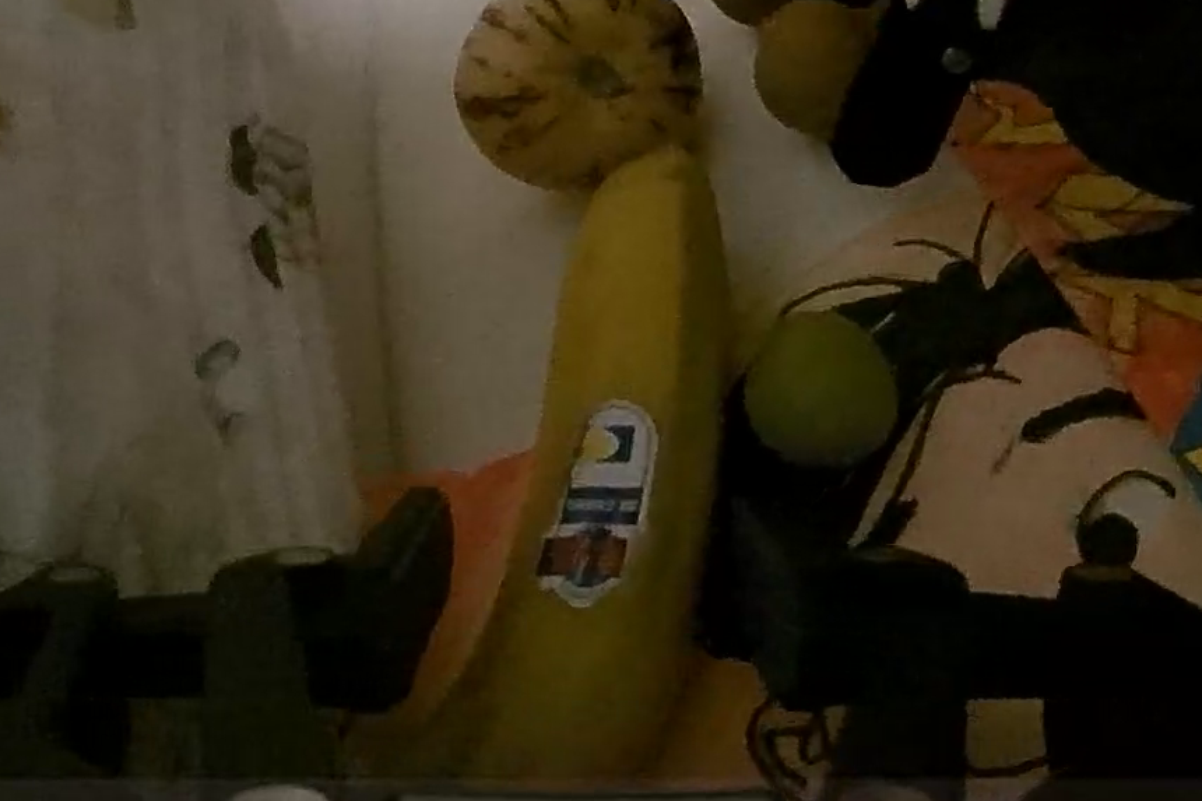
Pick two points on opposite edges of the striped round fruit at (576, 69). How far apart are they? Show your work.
Actual size ≈ 5.2 cm
Opposite edges: (461, 118), (688, 23)
Apparent size = √((688 - 461)² + (118 - 23)²) = 246 px
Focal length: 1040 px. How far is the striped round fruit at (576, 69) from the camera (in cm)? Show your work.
Depth = focal length × actual size / apparent size = 1040 × 5.2 / 246 = 22.0 cm
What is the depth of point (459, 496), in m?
0.207
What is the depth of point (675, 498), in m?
0.157
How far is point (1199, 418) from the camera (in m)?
0.136
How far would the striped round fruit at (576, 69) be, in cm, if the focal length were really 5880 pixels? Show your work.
Depth = focal length × actual size / apparent size = 5880 × 5.2 / 246 = 124.3 cm
